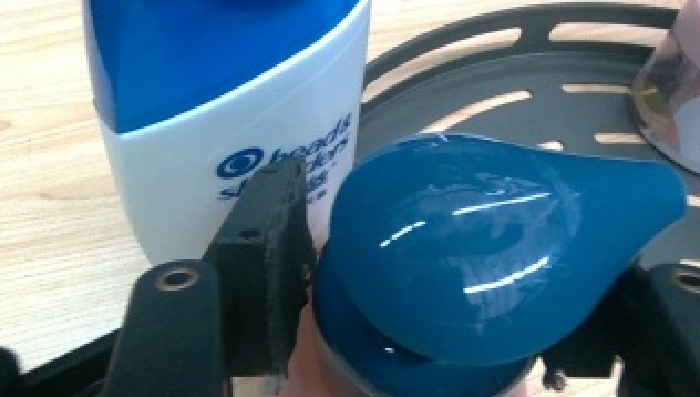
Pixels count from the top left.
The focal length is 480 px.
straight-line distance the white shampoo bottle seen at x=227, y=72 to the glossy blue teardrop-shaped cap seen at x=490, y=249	51 mm.
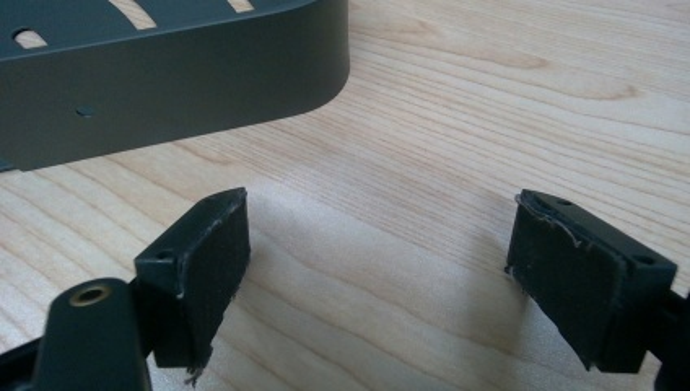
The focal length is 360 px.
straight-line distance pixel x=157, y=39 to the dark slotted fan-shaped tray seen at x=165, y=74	11 mm.
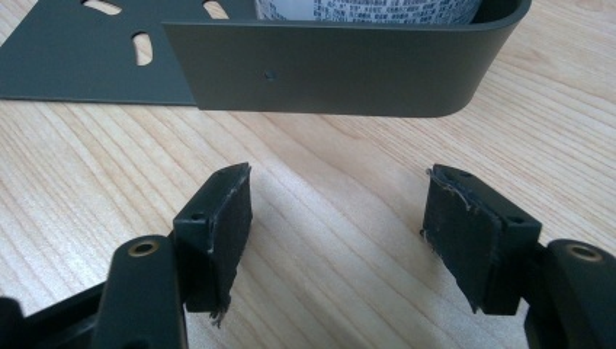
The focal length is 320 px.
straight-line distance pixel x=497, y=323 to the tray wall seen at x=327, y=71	96 mm.
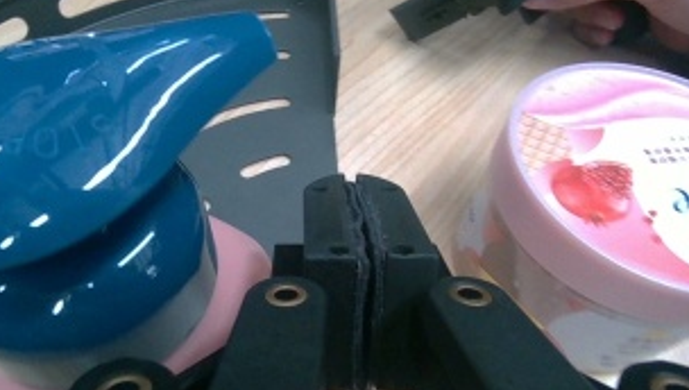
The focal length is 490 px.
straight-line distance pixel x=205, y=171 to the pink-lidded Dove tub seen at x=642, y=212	176 mm.
